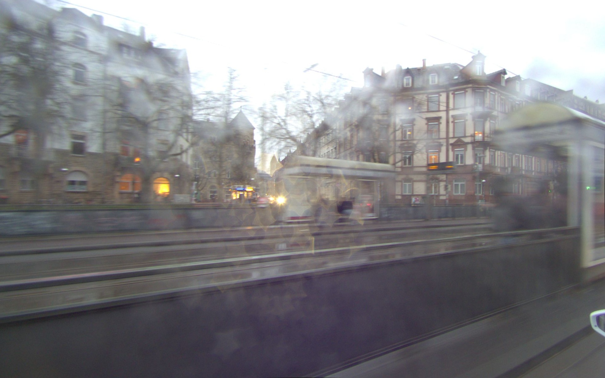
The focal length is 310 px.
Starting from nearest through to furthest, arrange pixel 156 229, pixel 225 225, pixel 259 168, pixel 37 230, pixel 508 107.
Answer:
pixel 508 107 < pixel 37 230 < pixel 156 229 < pixel 225 225 < pixel 259 168

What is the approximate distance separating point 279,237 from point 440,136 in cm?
3771

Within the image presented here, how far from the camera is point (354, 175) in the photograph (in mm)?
14919

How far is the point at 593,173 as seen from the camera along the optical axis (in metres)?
5.10

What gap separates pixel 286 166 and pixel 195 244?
5.27 metres

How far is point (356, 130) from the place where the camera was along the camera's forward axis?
155 feet

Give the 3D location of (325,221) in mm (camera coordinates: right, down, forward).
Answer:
(908, 1248, 13346)

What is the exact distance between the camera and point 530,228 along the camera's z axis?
416 cm

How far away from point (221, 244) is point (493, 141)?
7.45 metres

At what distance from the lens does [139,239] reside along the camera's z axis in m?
8.52

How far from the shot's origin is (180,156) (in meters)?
41.1

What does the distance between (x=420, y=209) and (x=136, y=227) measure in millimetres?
14355

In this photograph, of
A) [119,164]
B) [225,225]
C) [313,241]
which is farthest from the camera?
[119,164]

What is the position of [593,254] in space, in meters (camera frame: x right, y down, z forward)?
(4.65, 0.99, 5.00)

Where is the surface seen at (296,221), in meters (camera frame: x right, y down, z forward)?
(-0.37, 1.22, 13.13)

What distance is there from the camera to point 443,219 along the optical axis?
16911 millimetres

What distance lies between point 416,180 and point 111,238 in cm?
4005

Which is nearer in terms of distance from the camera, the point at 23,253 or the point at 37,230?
the point at 23,253

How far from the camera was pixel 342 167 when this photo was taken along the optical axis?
42.5 ft

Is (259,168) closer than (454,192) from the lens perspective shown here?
Yes

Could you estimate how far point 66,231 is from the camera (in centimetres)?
912

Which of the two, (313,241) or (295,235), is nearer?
(295,235)

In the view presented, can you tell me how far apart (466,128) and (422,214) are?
91.4 feet
